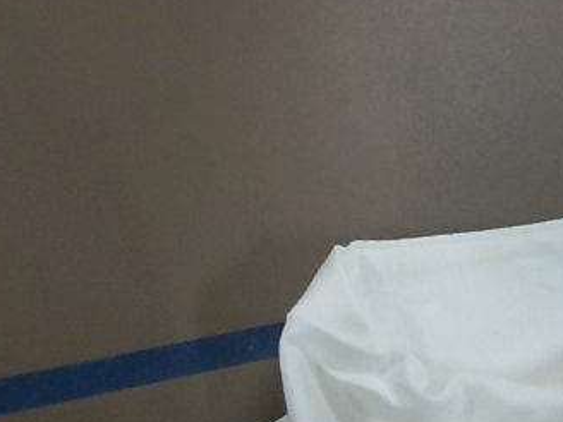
camera to the point at (x=43, y=391) distance pls
[inches] approx. 9.4 in
Out of the point at (x=246, y=120) and the point at (x=474, y=398), which one is the farther away? the point at (x=246, y=120)
how far away is the point at (x=217, y=163) from the camera in this shot
[inches] approx. 10.4 in
I need to know if the point at (x=544, y=45) is closer than 6 in to the camera. no
Please tell me the depth of the point at (x=14, y=141) as seen from the camera. [inches] approx. 10.3 in
Report the depth value at the point at (x=237, y=244). [inches] approx. 10.1 in
